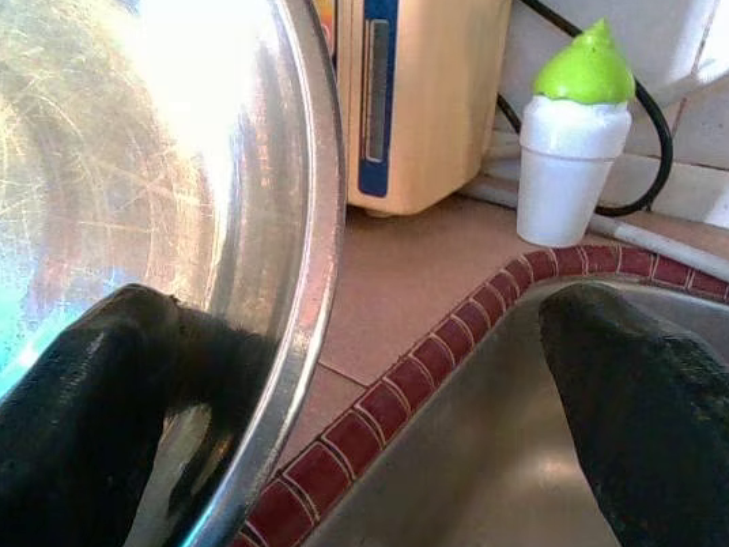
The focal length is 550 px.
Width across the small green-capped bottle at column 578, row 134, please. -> 55 millimeters
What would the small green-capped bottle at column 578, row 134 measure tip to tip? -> 113 millimeters
